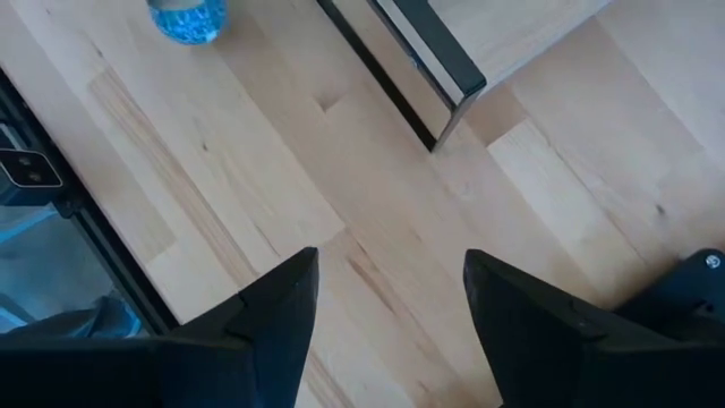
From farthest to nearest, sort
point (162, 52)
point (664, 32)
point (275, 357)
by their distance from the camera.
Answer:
point (162, 52) > point (664, 32) > point (275, 357)

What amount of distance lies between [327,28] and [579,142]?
0.246 m

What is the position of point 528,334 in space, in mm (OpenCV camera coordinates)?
(33, 26, 73)

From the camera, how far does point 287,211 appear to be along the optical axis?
34.4 cm

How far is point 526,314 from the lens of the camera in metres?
0.074

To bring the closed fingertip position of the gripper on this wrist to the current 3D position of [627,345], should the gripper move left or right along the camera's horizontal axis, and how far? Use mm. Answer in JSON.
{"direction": "right", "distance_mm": 30}

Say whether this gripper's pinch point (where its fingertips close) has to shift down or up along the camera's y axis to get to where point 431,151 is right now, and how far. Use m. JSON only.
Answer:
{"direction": "up", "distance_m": 0.064}

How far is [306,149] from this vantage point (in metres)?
0.342

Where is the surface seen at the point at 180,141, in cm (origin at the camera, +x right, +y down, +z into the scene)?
(-17.4, -5.9, 35.5)

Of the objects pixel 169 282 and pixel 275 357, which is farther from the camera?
pixel 169 282

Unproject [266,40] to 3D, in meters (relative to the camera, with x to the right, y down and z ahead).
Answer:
(-0.089, -0.152, 0.345)

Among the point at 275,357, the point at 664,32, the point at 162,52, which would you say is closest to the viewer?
the point at 275,357

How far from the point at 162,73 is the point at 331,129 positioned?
17.7cm

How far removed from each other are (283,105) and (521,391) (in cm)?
31.5

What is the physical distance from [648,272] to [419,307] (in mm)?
197

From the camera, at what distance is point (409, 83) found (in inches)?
13.08

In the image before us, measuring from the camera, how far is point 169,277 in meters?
0.357

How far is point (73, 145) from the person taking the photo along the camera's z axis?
0.367 m

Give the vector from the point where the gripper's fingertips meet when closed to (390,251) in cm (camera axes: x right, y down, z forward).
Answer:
(1.6, 2.6, 22.5)

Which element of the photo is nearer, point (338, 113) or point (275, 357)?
point (275, 357)

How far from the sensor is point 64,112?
368 mm

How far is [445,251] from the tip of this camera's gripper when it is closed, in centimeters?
23.1

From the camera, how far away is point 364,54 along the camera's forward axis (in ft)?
1.103

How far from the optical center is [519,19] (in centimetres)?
18.1

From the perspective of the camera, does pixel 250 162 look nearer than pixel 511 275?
No

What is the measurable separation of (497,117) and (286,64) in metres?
0.199

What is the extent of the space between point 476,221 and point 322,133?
0.161 metres
